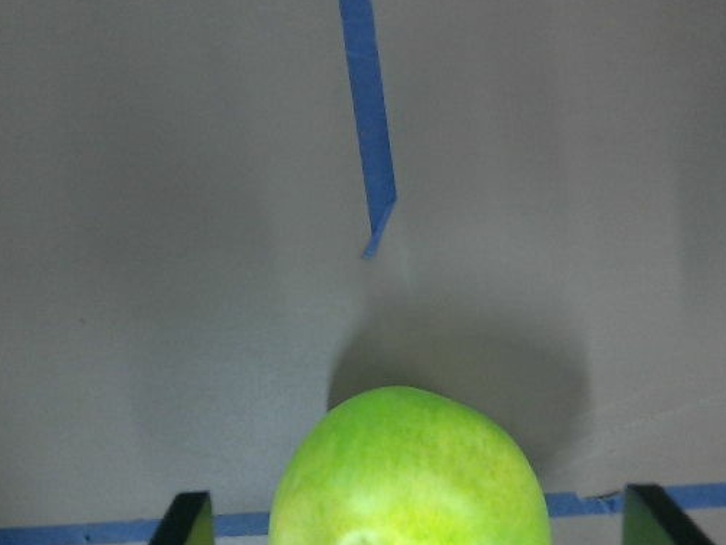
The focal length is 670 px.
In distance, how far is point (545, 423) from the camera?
229mm

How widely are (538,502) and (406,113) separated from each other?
0.120 metres

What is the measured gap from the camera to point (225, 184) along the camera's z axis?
21.9 centimetres

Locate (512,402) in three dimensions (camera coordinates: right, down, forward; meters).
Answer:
(0.051, 0.044, 0.228)

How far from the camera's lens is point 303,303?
0.227 m

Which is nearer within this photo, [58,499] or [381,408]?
[381,408]

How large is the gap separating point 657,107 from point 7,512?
0.914 ft

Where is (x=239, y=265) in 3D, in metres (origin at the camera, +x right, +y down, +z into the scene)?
(-0.042, -0.002, 0.226)

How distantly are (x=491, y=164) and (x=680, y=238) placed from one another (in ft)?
0.205

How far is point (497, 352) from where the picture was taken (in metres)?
0.224

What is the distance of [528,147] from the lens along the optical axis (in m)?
0.204

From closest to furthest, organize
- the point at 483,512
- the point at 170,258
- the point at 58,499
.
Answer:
the point at 483,512, the point at 170,258, the point at 58,499

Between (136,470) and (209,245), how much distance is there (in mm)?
95

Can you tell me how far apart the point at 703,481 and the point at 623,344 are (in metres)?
0.058

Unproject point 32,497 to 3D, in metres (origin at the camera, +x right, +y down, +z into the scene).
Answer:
(-0.129, 0.088, 0.265)

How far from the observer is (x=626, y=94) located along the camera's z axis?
7.71 inches

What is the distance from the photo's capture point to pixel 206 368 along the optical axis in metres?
0.239

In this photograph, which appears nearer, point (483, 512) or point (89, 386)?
point (483, 512)

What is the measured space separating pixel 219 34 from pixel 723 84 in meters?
0.151

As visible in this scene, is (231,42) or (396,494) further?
(231,42)

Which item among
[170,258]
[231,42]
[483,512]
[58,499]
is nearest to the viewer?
[483,512]

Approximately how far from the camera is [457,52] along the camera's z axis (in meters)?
0.198

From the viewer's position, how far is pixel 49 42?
212 mm
